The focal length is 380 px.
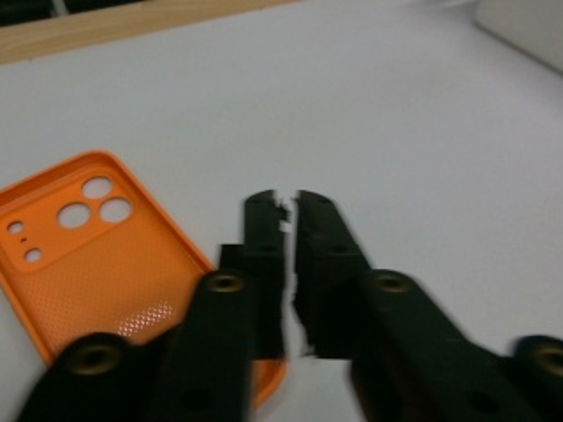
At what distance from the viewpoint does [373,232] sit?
0.21 meters

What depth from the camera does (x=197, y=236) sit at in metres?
0.19

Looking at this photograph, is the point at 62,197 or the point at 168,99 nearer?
the point at 62,197

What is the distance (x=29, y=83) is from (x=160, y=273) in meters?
0.18

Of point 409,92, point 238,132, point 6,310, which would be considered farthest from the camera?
point 409,92

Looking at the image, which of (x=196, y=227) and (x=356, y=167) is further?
(x=356, y=167)

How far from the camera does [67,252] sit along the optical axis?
17.3cm

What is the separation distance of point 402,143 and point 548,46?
18.5 centimetres

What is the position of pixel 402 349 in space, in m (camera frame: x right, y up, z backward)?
(0.018, -0.021, -0.058)

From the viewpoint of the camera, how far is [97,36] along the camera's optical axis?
31.4 centimetres

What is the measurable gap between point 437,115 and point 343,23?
0.442ft

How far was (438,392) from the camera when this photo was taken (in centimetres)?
5.1

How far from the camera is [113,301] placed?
16.2 centimetres

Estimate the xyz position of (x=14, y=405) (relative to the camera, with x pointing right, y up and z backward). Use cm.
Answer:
(-10.0, -7.3, -13.5)

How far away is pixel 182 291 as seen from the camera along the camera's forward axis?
0.17 m

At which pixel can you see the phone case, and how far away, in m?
(88, 264), 0.171 m

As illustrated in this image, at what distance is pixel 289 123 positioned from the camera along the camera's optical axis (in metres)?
0.26

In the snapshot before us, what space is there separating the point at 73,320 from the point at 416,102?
0.856ft
